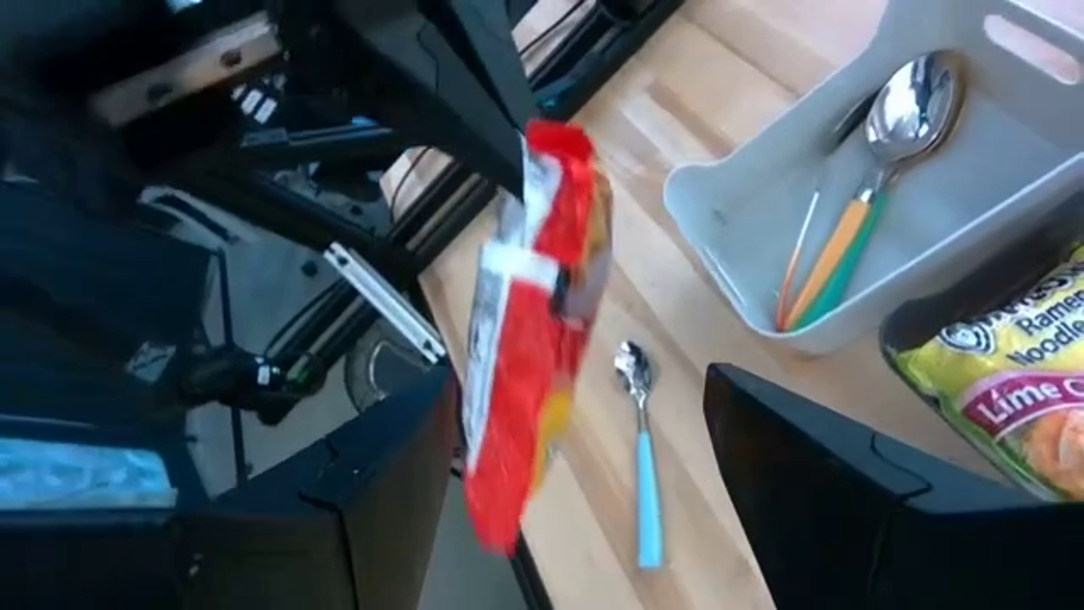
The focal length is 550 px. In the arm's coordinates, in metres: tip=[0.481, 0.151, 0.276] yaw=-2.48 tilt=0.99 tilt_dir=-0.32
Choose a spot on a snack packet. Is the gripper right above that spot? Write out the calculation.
Snack packet: at (544, 261)
Spot straight below the gripper: (876, 485)
Error right in the picture ≈ -0.014 m
Error up in the picture ≈ 0.035 m
Picture right, in the arm's axes = (cos(yaw), sin(yaw)) = (cos(-2.48), sin(-2.48)) = (-0.789, -0.614)
Picture up, in the arm's axes = (-sin(yaw), cos(yaw)) = (0.614, -0.789)
Move = error right × picture right + error up × picture up = -0.014 × (-0.789, -0.614) + 0.035 × (0.614, -0.789) = (0.033, -0.019) m
Target = tip + move = (0.481, 0.151) + (0.033, -0.019) = (0.514, 0.132) m
Length of the move = √(0.033² + (-0.019)²) = 0.038 m
Lined up (within 0.02 m)? 0.038 ≥ 0.02, so no
